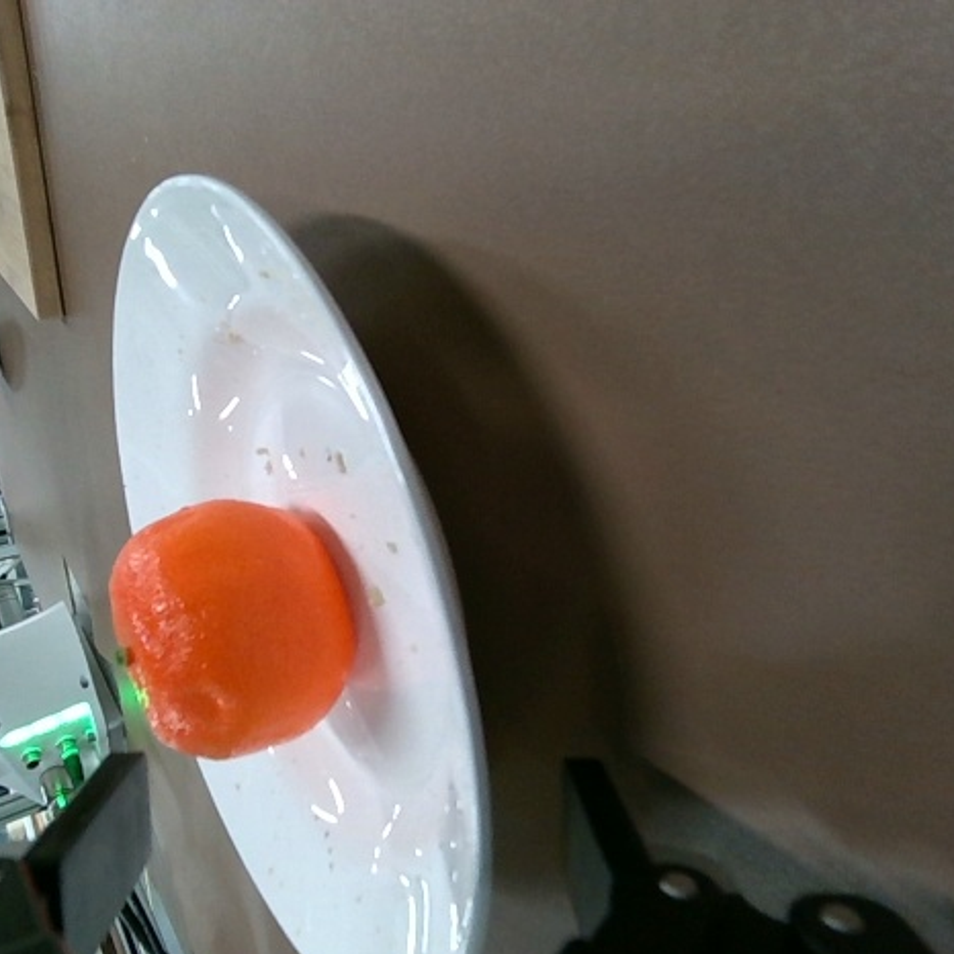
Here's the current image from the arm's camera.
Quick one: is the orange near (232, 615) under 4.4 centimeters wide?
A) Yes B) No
B
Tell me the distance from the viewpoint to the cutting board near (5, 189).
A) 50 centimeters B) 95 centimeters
A
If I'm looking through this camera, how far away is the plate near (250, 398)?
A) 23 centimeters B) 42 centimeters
A
